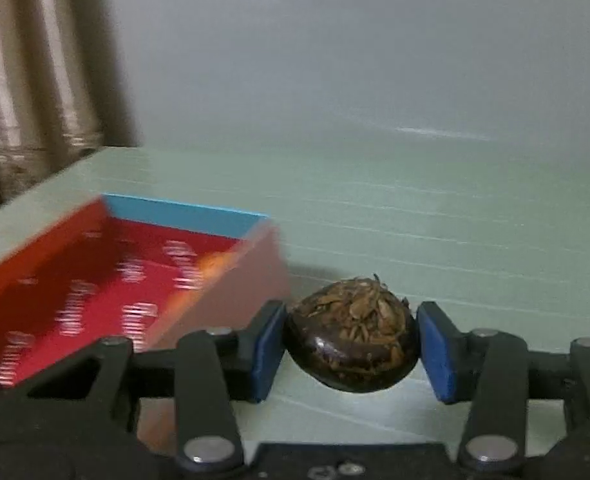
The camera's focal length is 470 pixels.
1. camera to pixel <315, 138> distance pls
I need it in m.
About 0.558 meters
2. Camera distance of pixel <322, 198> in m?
About 0.436 meters
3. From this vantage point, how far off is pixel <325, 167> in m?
About 0.504 meters
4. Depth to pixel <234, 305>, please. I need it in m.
About 0.255 meters
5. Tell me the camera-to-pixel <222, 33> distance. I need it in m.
About 0.559 meters
